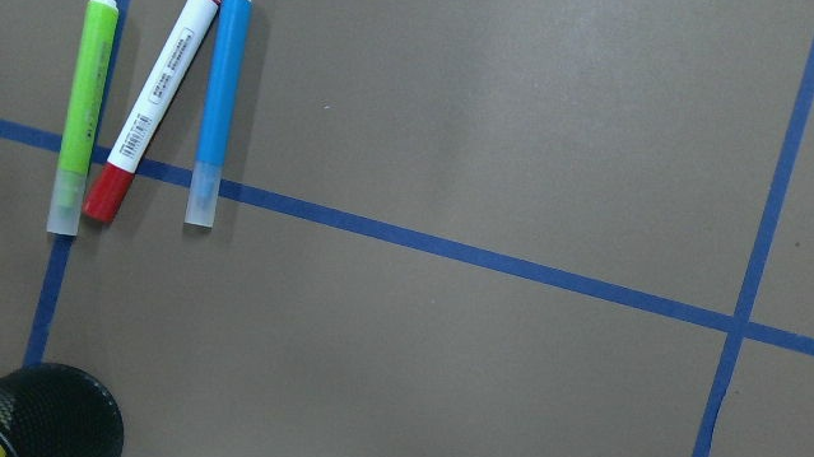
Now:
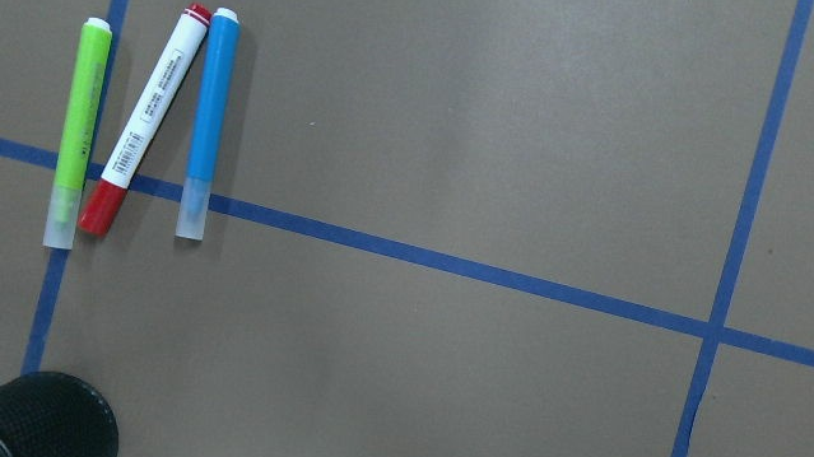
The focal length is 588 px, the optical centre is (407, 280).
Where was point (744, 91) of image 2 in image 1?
[773, 78]
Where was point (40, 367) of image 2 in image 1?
[42, 357]
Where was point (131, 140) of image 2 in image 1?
[139, 122]
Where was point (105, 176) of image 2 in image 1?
[111, 159]
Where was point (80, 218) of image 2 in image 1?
[86, 203]
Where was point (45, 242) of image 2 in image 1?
[49, 228]
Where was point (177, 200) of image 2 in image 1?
[187, 185]
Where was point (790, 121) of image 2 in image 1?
out of view
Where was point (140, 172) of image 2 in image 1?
[148, 156]
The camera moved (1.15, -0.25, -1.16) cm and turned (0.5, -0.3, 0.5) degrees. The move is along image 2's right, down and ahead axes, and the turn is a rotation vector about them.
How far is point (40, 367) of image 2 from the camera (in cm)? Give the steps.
Match in image 1: (42, 357)
Lens distortion: small
Without the rotation = (42, 357) rotated by (-0.5, 0.3, -0.5) degrees = (47, 365)
Parallax in x = 47 - 40 = 7 px, too small to triangulate
Depth ~ 34.8 cm
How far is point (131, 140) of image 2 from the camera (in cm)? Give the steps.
Match in image 1: (139, 122)
Lens distortion: small
Without the rotation = (139, 122) rotated by (-0.5, 0.3, -0.5) degrees = (142, 130)
Parallax in x = 142 - 131 = 11 px
Pixels from centre = 142 - 407 = -265 px
Depth = (focal length * move right - pixels from centre * move ahead) / parallax = (588 * 1.15 - (-265) * (-1.16)) / 11 = (676.2 - 307.4) / 11 = 368.8 / 11 = 33.5 cm
